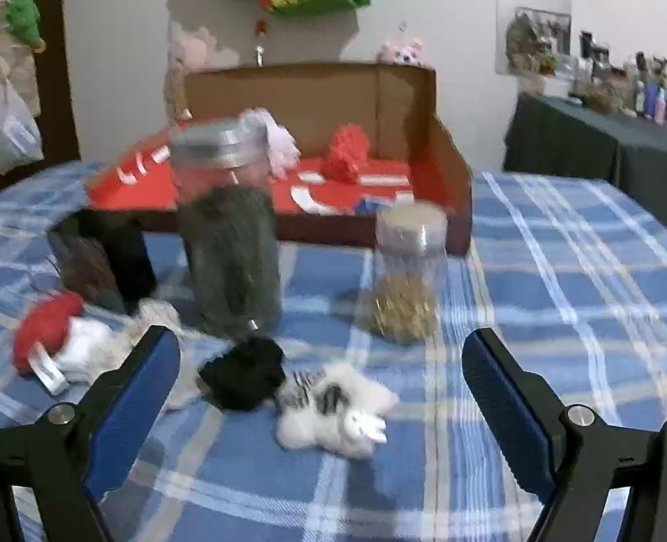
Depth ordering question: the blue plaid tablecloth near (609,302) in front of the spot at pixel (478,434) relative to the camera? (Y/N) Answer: N.
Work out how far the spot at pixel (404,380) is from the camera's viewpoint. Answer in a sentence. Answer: In this image, the depth of the spot at pixel (404,380) is roughly 212 mm.
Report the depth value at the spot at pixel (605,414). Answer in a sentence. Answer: The estimated depth of the spot at pixel (605,414) from the camera is 173 mm.
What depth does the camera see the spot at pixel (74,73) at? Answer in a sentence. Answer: As far as I can tell, the spot at pixel (74,73) is 1319 mm from the camera.
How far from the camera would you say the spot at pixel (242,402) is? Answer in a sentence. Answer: As far as I can tell, the spot at pixel (242,402) is 190 mm from the camera.
